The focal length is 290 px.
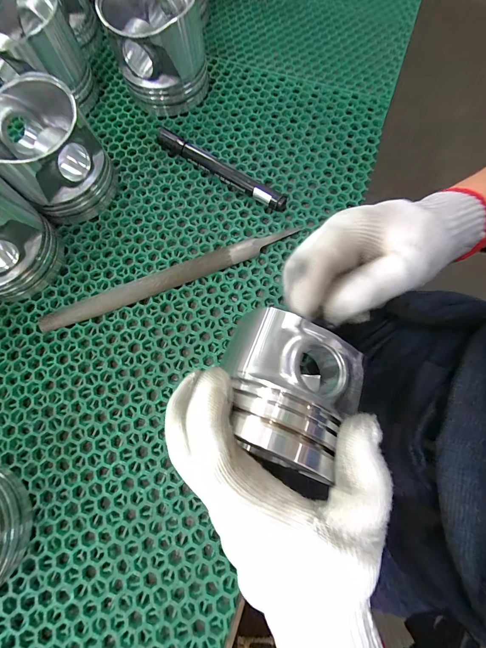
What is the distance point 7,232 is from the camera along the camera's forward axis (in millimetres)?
209

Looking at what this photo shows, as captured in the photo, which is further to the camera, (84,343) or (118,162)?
(118,162)

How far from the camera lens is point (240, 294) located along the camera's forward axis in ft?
0.832

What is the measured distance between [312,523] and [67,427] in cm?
19.4

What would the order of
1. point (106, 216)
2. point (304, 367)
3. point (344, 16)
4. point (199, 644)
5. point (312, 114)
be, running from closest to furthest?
1. point (304, 367)
2. point (199, 644)
3. point (106, 216)
4. point (312, 114)
5. point (344, 16)

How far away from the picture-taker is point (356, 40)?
338 mm

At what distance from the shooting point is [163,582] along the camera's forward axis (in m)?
0.198

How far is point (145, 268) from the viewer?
263 millimetres

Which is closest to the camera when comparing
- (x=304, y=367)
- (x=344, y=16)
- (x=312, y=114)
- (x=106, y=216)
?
(x=304, y=367)

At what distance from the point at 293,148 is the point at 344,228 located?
0.606 feet

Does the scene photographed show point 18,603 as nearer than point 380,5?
Yes

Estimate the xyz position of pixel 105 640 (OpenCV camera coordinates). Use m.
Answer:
(-0.092, 0.211, 0.190)

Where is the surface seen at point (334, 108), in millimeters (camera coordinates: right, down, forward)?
(98, -230, 305)

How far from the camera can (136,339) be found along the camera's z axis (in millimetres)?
244

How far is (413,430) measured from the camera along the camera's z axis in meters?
0.268

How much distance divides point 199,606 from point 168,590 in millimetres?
24

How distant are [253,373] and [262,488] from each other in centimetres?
5.2

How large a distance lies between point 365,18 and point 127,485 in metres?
0.561

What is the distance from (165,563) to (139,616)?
34mm

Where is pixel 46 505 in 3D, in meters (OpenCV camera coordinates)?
(-0.146, 0.135, 0.211)

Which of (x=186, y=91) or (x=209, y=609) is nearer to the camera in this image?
(x=209, y=609)

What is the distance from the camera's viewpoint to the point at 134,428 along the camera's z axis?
0.225 meters

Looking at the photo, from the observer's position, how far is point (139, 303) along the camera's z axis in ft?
0.823
